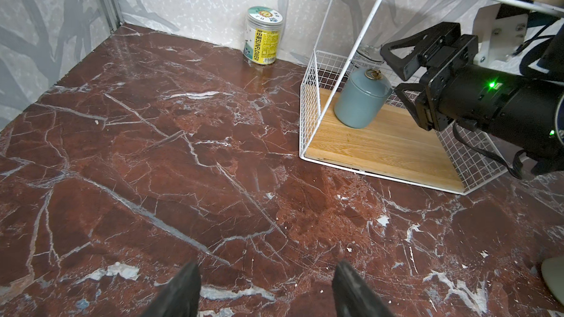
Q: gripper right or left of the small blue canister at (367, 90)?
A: Left.
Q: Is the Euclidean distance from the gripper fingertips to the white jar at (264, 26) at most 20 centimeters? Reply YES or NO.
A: NO.
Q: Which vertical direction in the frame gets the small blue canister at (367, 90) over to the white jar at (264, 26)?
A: Up.
